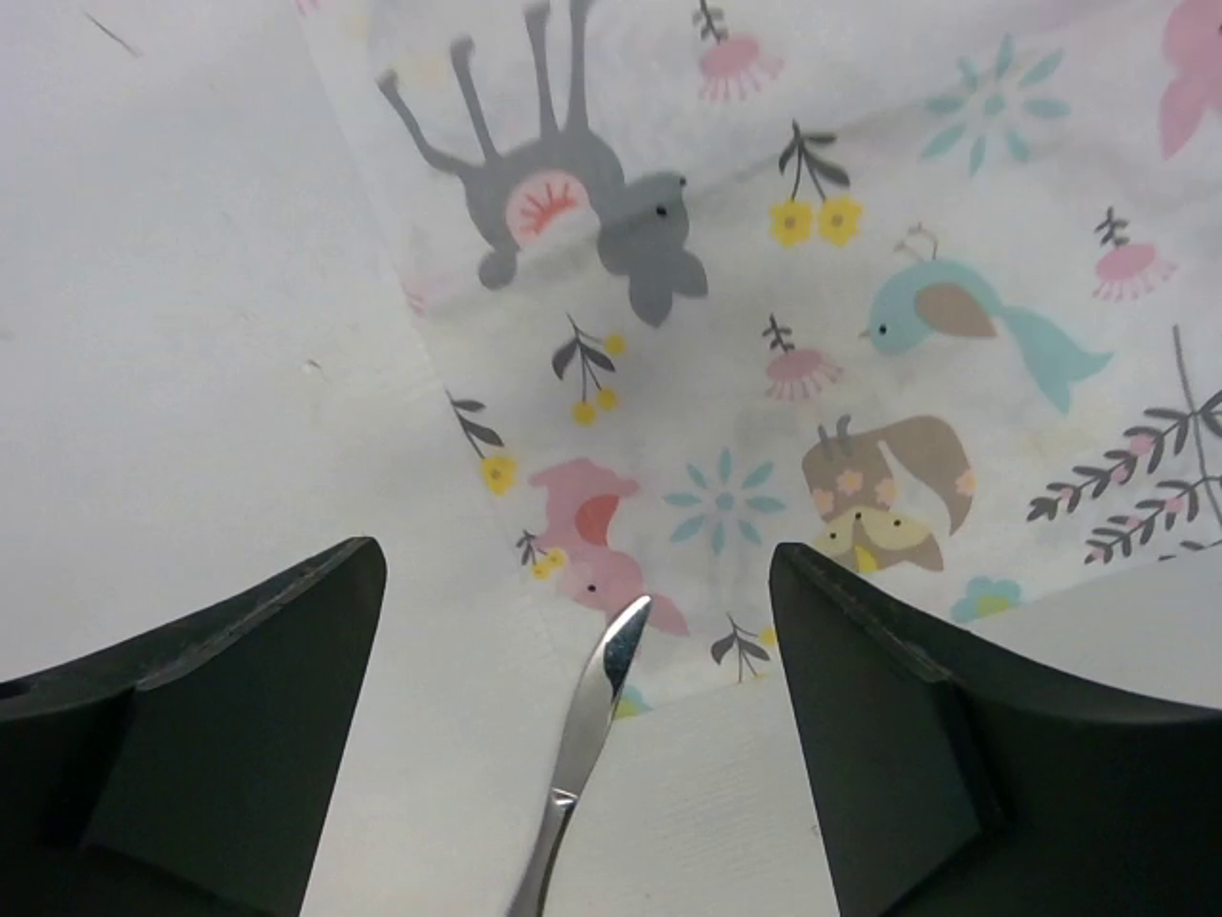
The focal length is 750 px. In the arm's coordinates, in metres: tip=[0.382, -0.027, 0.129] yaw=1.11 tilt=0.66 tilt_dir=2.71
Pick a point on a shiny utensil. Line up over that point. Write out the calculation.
Shiny utensil: pixel (592, 711)
Spot straight below the gripper: (596, 453)
Offset right in the image ~ -0.002 m
Offset up in the image ~ -0.100 m
Image right, in the arm's axes = (cos(yaw), sin(yaw)) = (cos(1.11), sin(1.11)) = (0.445, 0.896)
Image up, in the arm's axes = (-sin(yaw), cos(yaw)) = (-0.896, 0.445)
Move = offset right * image right + offset up * image up = -0.002 * (0.445, 0.896) + (-0.100) * (-0.896, 0.445) = (0.089, -0.046) m
New position = tip + move = (0.382, -0.027) + (0.089, -0.046) = (0.471, -0.073) m
Length of the move = sqrt(0.089**2 + (-0.046)**2) = 0.100 m
Lined up before the move (within 0.02 m)? 0.100 >= 0.02, so no
